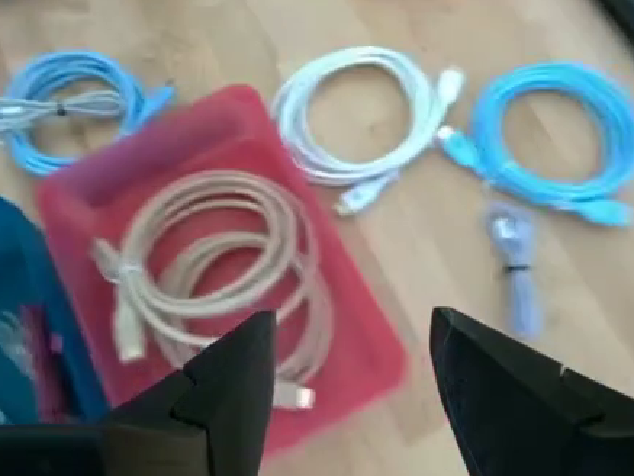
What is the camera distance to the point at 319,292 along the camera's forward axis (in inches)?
14.86

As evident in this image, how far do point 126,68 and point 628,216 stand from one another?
469 millimetres

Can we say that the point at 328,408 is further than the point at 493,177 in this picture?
No

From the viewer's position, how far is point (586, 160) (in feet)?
1.344

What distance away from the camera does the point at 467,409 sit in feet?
0.282

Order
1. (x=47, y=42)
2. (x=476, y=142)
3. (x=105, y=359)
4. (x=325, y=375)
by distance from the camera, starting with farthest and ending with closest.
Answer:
(x=47, y=42)
(x=476, y=142)
(x=325, y=375)
(x=105, y=359)

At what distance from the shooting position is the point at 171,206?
38.7 centimetres

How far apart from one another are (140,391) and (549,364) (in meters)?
0.343

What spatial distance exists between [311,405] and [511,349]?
0.298m

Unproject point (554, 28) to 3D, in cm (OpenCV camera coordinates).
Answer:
(22.4, -19.8, 44.9)

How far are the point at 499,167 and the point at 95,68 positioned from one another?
377 millimetres

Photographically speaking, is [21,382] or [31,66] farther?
[31,66]

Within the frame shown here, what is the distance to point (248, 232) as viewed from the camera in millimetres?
387

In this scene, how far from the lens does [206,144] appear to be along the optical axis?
0.407 metres

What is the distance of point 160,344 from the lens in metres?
0.357

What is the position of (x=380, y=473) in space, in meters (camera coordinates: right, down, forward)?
(0.047, 0.174, 0.343)

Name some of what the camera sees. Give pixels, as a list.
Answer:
- beige coiled USB cable (221, 266)
- small grey bundled cable (511, 256)

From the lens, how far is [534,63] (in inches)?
17.28
